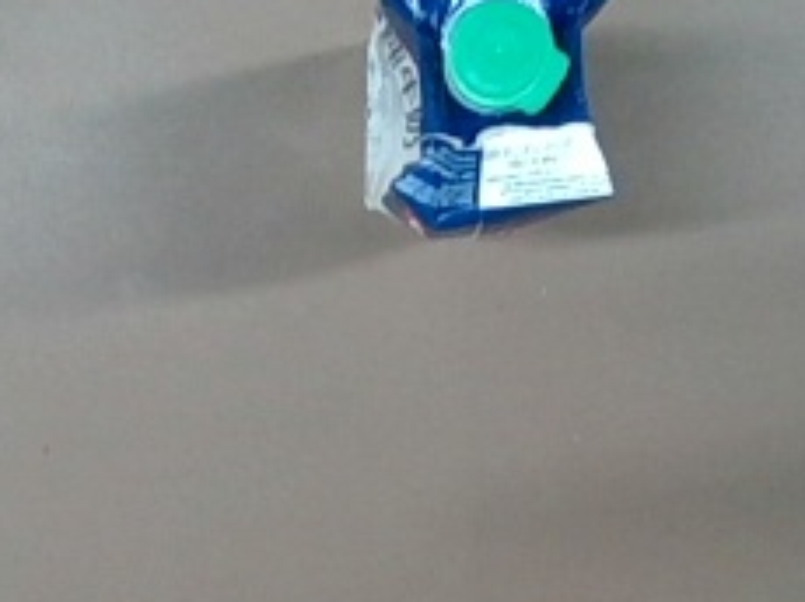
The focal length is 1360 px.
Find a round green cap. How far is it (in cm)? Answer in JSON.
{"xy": [505, 61], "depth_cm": 38.4}
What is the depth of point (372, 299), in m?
0.596
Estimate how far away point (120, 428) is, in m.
0.612
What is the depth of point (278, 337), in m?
0.601
